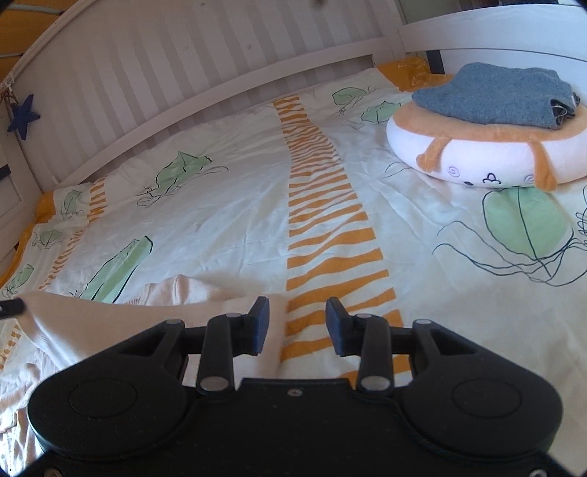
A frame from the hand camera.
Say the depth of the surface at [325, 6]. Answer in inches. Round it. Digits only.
32
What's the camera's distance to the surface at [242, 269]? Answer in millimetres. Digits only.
308
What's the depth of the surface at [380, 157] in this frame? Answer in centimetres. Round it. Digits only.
43
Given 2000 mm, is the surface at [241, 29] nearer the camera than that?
Yes.
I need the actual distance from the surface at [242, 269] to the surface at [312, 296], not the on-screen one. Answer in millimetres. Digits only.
106
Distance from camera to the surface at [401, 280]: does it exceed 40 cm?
No.
